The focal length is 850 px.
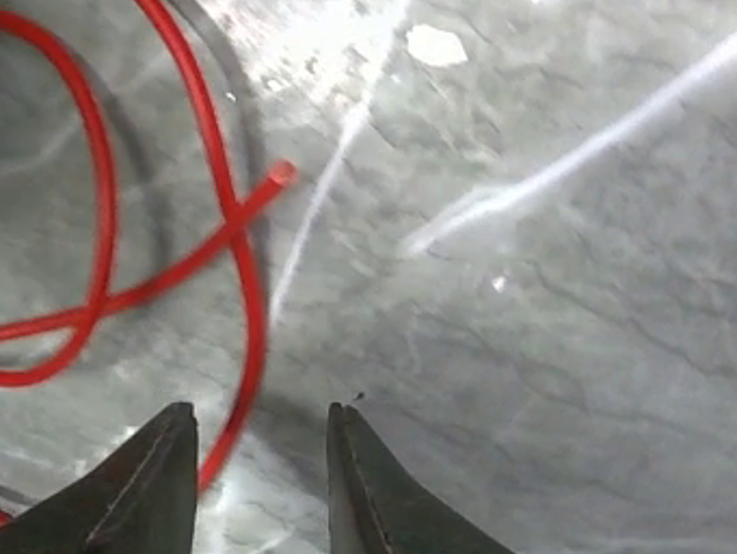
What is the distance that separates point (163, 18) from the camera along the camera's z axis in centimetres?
13.4

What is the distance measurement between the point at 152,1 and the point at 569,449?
100mm

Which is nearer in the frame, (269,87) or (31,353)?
(269,87)

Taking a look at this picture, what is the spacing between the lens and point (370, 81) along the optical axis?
0.13m

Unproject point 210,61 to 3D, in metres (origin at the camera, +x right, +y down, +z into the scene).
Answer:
(-0.026, -0.035, 0.137)

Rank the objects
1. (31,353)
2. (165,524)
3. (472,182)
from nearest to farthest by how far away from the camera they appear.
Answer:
(165,524)
(472,182)
(31,353)

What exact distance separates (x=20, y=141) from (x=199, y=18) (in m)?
0.04

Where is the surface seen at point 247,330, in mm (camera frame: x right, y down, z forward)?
(-22, 10, 152)

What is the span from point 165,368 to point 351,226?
0.157 feet

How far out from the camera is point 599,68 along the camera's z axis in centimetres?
12.5

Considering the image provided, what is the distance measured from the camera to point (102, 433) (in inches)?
6.65

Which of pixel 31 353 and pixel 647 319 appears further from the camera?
pixel 31 353

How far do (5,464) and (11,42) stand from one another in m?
0.09

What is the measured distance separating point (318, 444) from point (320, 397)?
10mm

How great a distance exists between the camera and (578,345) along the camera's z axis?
139mm

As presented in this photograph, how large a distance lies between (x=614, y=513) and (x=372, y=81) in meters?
0.08

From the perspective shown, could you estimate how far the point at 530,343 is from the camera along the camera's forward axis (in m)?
0.14

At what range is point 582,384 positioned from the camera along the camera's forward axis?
14.1cm

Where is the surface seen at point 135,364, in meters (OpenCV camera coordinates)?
(-0.045, 0.017, 0.161)

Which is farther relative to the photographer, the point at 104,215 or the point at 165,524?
the point at 104,215

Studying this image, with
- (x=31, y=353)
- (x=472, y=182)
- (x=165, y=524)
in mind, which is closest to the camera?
(x=165, y=524)

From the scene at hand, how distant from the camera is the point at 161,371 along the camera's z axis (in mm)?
160

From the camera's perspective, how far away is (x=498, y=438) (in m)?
0.15
